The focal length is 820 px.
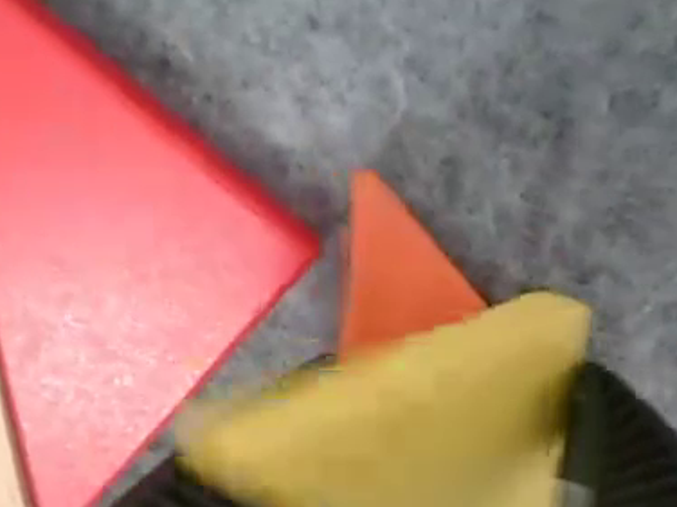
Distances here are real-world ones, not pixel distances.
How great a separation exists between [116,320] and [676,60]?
0.09 m

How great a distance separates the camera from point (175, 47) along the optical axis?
0.407 feet

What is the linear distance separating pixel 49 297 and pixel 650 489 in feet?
0.29

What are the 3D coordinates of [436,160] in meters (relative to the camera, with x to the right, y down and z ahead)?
(0.015, -0.014, 0.125)

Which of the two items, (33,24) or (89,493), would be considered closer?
(33,24)

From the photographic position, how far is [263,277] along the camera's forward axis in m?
0.12

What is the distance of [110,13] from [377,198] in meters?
0.05

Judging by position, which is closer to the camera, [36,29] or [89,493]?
[36,29]

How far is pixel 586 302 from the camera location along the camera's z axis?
12.9cm

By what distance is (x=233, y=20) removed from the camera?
0.400ft

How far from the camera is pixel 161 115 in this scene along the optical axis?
0.12 metres

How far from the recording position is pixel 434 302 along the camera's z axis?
0.13m

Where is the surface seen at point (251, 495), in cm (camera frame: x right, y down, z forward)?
(-1.0, 2.8, 9.7)

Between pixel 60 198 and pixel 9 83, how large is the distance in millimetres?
17

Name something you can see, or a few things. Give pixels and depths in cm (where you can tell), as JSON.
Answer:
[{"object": "small orange triangle", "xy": [395, 284], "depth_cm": 12.7}, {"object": "yellow triangle", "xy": [443, 497]}, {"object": "red triangle", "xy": [98, 247], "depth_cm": 12.5}]

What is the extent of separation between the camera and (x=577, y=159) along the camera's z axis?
123 millimetres

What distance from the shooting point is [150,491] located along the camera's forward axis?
9.9 centimetres
